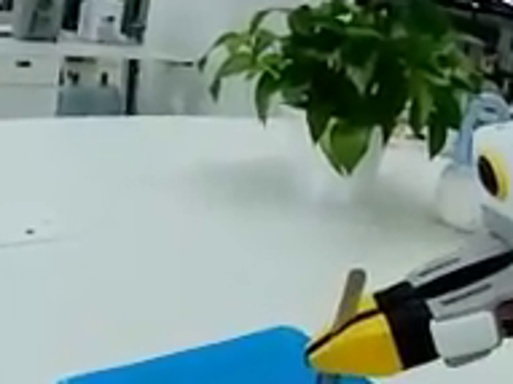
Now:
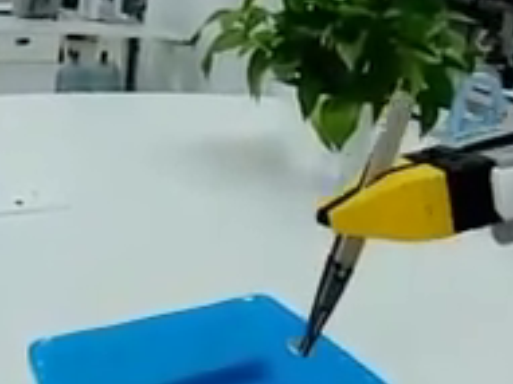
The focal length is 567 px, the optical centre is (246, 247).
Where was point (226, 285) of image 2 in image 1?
[247, 317]
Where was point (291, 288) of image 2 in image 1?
[313, 318]
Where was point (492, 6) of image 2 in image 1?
[490, 21]
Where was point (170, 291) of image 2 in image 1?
[189, 322]
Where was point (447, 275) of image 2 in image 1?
hidden
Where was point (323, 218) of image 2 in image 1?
moved
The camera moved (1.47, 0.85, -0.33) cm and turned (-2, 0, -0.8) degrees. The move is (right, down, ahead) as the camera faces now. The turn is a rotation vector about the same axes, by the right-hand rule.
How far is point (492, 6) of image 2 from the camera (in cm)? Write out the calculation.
In image 1: (490, 21)
Lens distortion: too large to triangulate
Depth by eye ≈ 455.2 cm
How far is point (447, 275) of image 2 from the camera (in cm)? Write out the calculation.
In image 1: hidden, so can't triangulate
Depth by eye ≈ 58.5 cm
